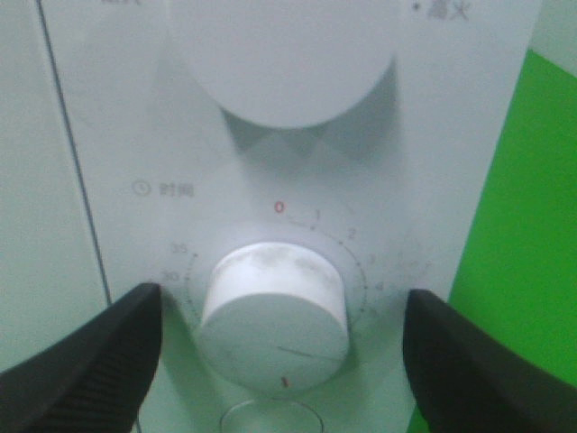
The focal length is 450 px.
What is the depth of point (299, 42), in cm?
7.3
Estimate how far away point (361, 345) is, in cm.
13.2
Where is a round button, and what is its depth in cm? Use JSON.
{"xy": [271, 419], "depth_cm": 15.1}
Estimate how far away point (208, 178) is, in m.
0.104
